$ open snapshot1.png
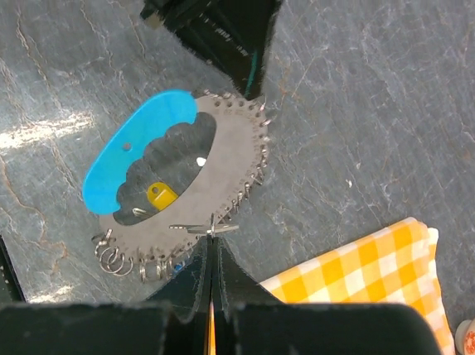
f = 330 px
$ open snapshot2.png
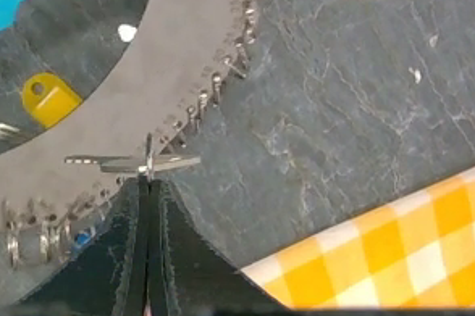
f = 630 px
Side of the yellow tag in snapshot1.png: left.
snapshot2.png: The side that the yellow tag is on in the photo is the left.
